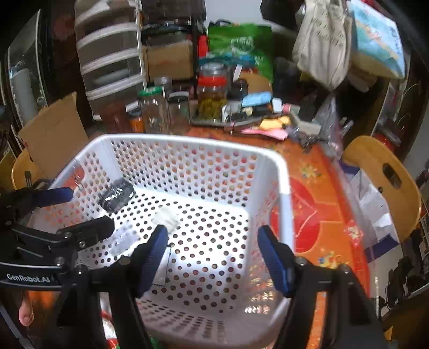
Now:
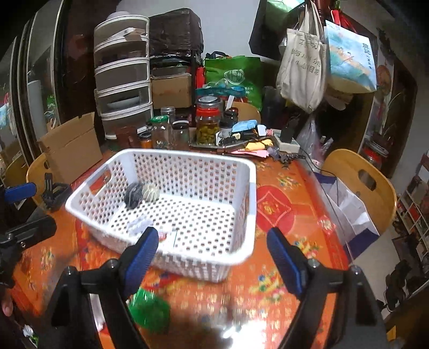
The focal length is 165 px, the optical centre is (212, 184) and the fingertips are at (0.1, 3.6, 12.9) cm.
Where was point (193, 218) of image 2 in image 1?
[193, 228]
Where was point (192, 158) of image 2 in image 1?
[189, 145]
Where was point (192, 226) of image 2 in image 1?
[191, 241]
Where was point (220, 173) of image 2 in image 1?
[231, 168]
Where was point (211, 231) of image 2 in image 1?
[217, 248]
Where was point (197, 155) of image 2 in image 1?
[197, 141]
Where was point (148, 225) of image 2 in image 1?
[135, 237]
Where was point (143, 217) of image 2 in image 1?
[129, 225]
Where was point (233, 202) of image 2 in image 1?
[247, 206]
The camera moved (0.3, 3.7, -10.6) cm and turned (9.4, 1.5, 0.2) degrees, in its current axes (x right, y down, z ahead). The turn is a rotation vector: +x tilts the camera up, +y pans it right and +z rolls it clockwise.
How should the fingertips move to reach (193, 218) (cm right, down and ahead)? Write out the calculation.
Same point in image 1: (193, 228)
Lens distortion: small
Corrected for the turn = (193, 228) rotated by (-9.4, -1.5, -0.2) degrees = (188, 259)
Parallax in y = 259 - 218 = 41 px
Pixels from centre = 259 - 184 = 75 px
Depth = (focal length * move down - pixels from centre * move ahead) / parallax = (165 * 3.7 - 75 * (-10.6)) / 41 = (610.5 - (-795)) / 41 = 1405.5 / 41 = 34.3 cm
Right of the camera = (x - centre x) * depth / focal length = (193 - 212) * 34.3 / 165 = -3.9 cm
Down from the camera = (y - centre y) * depth / focal length = (218 - 184) * 34.3 / 165 = 7.1 cm
Offset = (right, down, depth) - fingertips = (-3.9, 7.1, 34.3) - (0.1, 3.6, 12.9) = (-4.0, 3.5, 21.4) cm
Would closing now pinch that exact spot? no
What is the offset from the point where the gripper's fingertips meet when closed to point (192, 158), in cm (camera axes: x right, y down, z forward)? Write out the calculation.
Same point in image 1: (189, 145)
Lens distortion: small
Corrected for the turn = (189, 145) rotated by (-9.4, -1.5, -0.2) degrees = (185, 173)
Parallax in y = 173 - 158 = 15 px
Pixels from centre = 173 - 184 = -11 px
Depth = (focal length * move down - pixels from centre * move ahead) / parallax = (165 * 3.7 - (-11) * (-10.6)) / 15 = (610.5 - 116.6) / 15 = 493.9 / 15 = 32.9 cm
Right of the camera = (x - centre x) * depth / focal length = (192 - 212) * 32.9 / 165 = -4.0 cm
Down from the camera = (y - centre y) * depth / focal length = (158 - 184) * 32.9 / 165 = -5.2 cm
Offset = (right, down, depth) - fingertips = (-4.0, -5.2, 32.9) - (0.1, 3.6, 12.9) = (-4.1, -8.8, 20.0) cm
Would closing now pinch that exact spot? no
